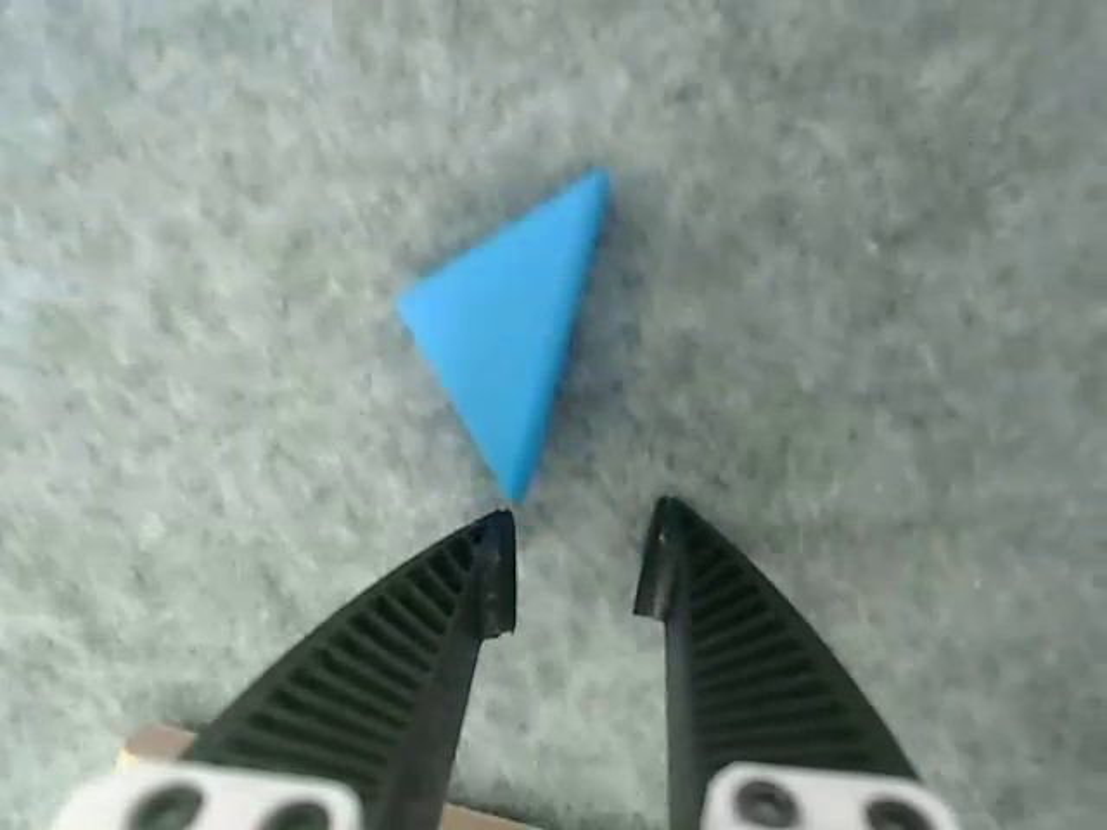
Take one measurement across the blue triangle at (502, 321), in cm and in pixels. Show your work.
Physical span ≈ 2.5 cm
Edges: (402, 294), (572, 340)
Span in the image = √((572 − 402)² + (340 − 294)²) = 176 px
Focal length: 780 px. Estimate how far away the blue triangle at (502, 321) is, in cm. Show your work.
Depth = focal length × physical span ÷ span in the image = 780 × 2.5 ÷ 176 = 11.1 cm
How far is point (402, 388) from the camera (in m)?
0.12
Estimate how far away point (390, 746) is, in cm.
8.3
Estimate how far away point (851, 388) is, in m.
0.11
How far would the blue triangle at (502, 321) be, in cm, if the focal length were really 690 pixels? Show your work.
Depth = focal length × physical span ÷ span in the image = 690 × 2.5 ÷ 176 = 9.8 cm
